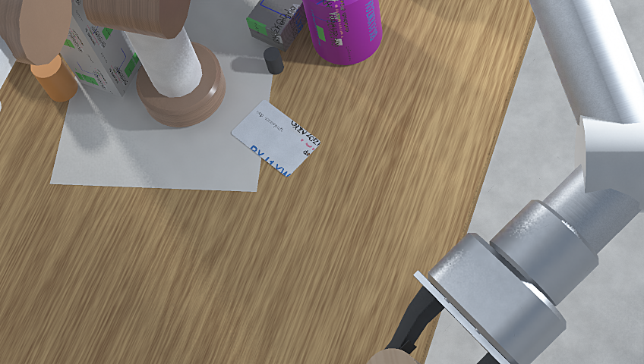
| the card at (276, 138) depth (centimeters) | 106.7 |
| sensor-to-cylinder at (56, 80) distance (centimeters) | 108.5 |
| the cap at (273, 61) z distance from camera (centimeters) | 107.7 |
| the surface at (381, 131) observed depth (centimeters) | 105.6 |
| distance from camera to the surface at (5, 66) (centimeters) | 70.5 |
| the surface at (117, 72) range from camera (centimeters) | 108.6 |
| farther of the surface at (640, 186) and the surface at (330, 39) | surface at (330, 39) |
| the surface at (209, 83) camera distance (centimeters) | 106.7 |
